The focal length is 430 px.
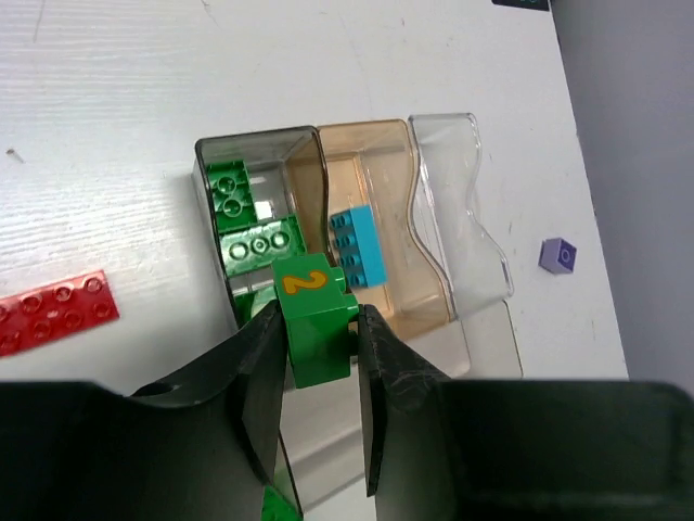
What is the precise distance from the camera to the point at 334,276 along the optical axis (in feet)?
0.493

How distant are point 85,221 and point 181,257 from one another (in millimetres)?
64

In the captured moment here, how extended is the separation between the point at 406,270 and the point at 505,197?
18.0cm

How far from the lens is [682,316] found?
1.768ft

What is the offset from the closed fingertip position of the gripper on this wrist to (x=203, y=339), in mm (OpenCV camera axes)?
(-91, 36, 154)

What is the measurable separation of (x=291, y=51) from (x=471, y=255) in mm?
239

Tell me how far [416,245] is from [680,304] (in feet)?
1.407

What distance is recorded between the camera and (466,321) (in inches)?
16.62

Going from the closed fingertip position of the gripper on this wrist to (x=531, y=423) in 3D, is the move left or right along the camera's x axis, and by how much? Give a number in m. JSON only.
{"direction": "right", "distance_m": 0.020}

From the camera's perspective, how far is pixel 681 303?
53.7 cm

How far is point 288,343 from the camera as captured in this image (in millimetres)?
132

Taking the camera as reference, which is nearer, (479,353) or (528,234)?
(479,353)

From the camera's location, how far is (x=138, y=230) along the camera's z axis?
28.7 centimetres

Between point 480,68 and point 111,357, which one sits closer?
point 111,357

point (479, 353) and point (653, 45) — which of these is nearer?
point (479, 353)

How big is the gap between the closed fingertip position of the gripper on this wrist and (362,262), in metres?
0.183

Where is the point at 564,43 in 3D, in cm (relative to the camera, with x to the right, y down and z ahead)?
(31.5, -30.7, 58.7)

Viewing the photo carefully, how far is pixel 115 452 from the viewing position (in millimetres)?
40

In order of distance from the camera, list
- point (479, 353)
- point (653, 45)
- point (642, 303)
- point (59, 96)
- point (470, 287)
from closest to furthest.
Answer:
point (59, 96), point (470, 287), point (479, 353), point (653, 45), point (642, 303)

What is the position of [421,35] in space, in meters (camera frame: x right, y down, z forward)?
(0.083, -0.230, 0.423)

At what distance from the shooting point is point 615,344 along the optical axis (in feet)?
1.791

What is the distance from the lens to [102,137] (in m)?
0.280

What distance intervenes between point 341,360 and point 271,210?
8.29 inches

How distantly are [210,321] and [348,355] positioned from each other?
191 mm

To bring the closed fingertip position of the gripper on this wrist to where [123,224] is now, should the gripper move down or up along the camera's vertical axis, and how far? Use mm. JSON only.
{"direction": "up", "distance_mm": 44}

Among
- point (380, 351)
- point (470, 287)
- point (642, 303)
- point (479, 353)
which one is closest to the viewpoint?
point (380, 351)

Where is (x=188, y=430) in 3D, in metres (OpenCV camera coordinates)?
(-0.018, 0.020, 0.051)
